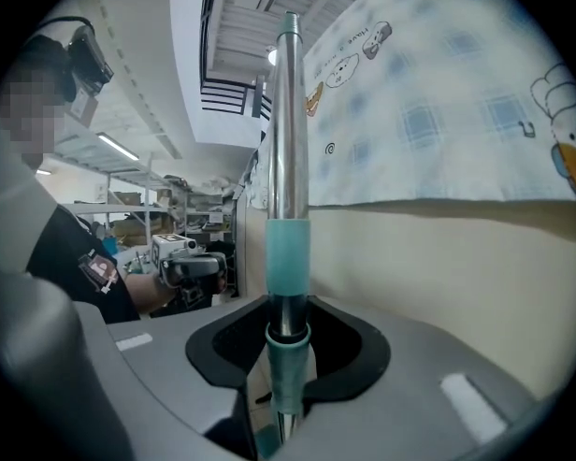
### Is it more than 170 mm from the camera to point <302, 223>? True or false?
False

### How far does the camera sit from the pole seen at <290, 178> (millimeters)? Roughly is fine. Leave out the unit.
76

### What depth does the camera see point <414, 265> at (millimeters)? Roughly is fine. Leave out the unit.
106

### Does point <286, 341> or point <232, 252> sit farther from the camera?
point <232, 252>

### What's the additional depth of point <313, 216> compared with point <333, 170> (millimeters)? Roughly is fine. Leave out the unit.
70

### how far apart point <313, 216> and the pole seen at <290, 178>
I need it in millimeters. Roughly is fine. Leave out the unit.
194

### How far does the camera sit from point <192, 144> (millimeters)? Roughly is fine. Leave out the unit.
1871

